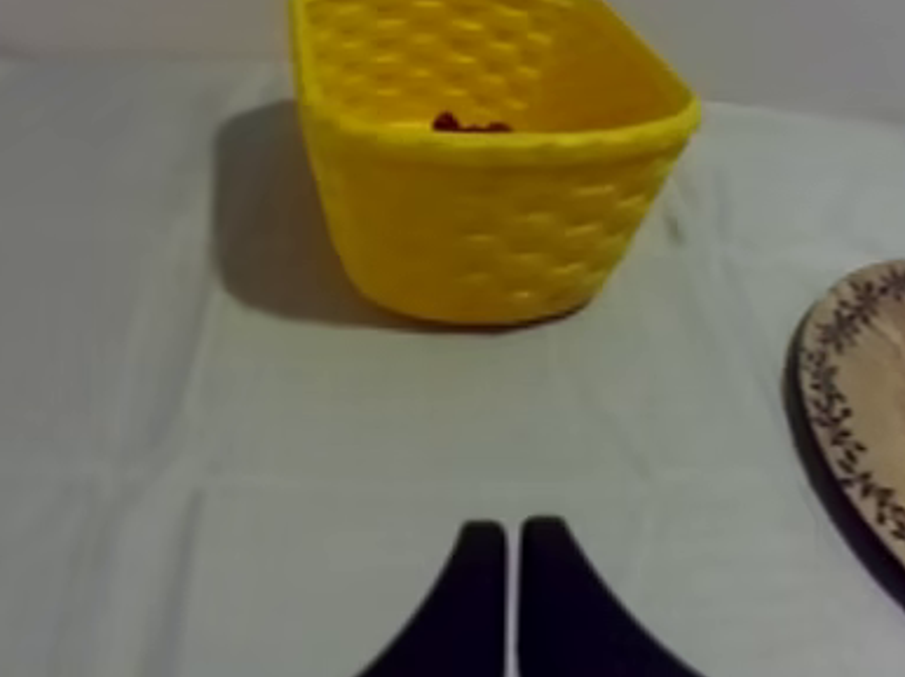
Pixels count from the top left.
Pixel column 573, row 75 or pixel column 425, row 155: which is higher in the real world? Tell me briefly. Pixel column 425, row 155 is higher.
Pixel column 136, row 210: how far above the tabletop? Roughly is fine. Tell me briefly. It's 0 centimeters up.
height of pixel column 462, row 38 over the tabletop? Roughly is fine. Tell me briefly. Its height is 7 centimeters.
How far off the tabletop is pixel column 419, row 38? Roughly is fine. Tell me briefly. It's 7 centimeters up.
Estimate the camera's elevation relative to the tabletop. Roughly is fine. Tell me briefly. It's 28 centimeters up.
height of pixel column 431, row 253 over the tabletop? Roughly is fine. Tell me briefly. It's 5 centimeters up.
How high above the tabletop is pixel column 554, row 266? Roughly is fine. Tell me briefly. It's 4 centimeters up.
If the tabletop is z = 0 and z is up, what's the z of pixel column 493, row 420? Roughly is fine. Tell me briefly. Its height is 0 centimeters.
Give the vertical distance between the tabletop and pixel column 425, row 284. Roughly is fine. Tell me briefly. Its height is 3 centimeters.
